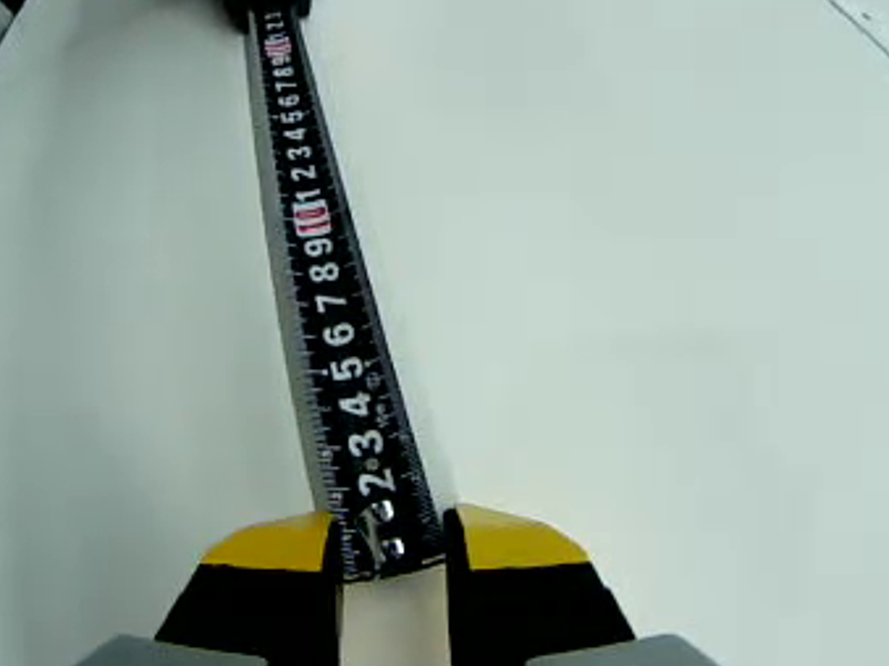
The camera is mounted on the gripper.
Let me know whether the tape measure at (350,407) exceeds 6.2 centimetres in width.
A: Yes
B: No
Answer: B
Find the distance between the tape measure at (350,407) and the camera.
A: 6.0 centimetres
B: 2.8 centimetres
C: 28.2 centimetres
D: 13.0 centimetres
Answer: D
